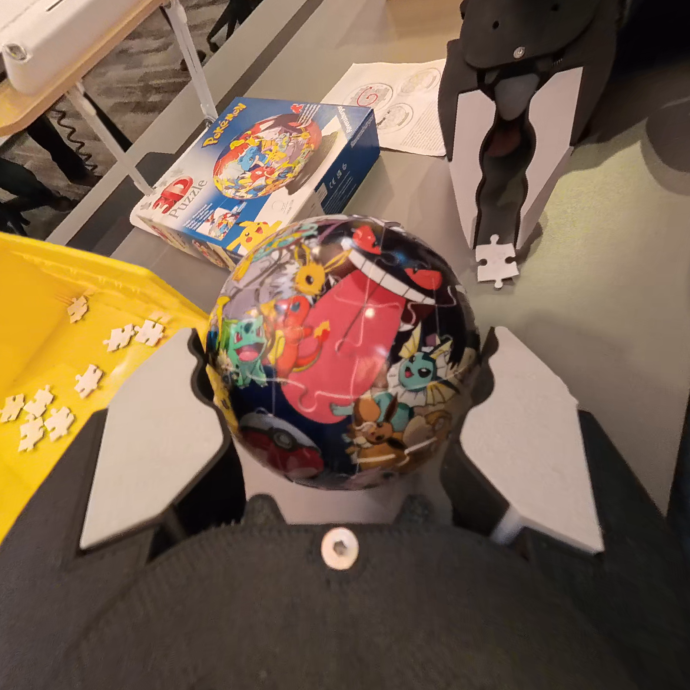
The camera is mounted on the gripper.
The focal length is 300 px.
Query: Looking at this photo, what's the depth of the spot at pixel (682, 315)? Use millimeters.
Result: 186 mm
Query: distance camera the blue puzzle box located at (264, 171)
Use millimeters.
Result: 288 mm
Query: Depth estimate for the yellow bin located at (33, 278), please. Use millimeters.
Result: 329 mm
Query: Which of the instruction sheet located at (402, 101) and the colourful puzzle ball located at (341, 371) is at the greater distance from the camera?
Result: the instruction sheet
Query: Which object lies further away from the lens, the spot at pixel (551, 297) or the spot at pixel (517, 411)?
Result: the spot at pixel (551, 297)
